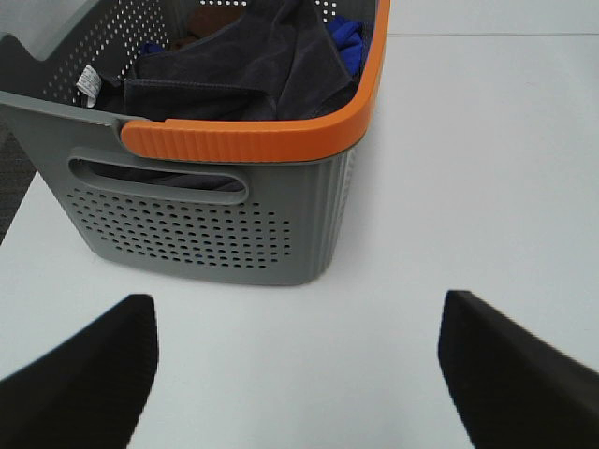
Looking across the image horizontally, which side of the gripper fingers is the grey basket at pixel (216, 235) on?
left

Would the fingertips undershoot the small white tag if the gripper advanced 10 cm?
yes

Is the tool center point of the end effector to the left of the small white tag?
no

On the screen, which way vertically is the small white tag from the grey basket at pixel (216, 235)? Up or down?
up

